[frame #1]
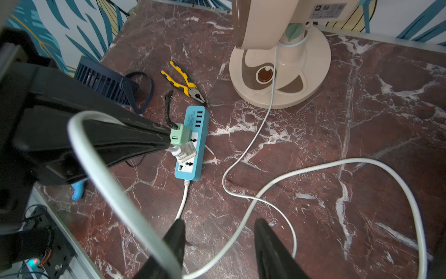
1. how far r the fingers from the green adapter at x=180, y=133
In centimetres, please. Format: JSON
{"estimate_cm": 23.6}
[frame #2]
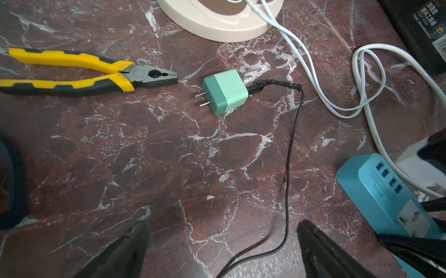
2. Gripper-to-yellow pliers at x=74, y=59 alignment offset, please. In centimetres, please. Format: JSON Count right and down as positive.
{"right_cm": -16.8, "down_cm": -8.3}
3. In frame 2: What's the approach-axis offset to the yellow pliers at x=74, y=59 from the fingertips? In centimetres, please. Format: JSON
{"estimate_cm": 13.3}
